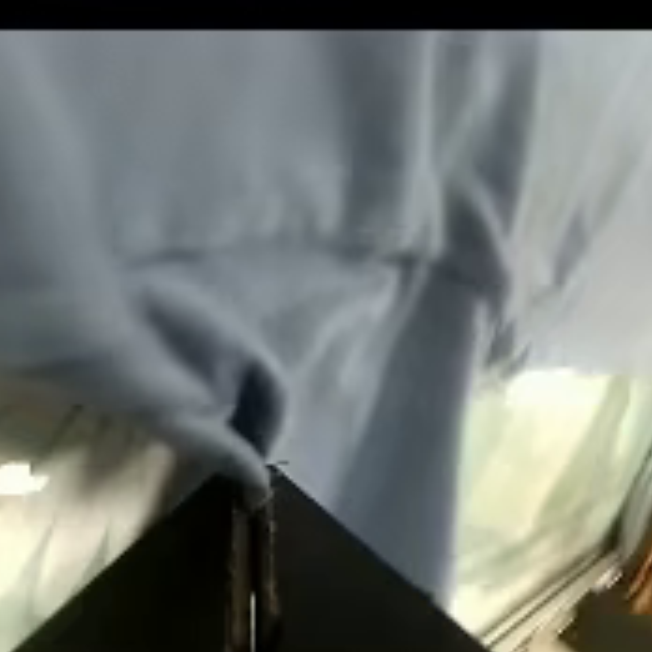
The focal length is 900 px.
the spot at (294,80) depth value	17.7 cm
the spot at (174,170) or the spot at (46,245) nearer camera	the spot at (46,245)
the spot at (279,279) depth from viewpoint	19.7 cm
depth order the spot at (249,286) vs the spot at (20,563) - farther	the spot at (249,286)
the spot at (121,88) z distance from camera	14.2 cm
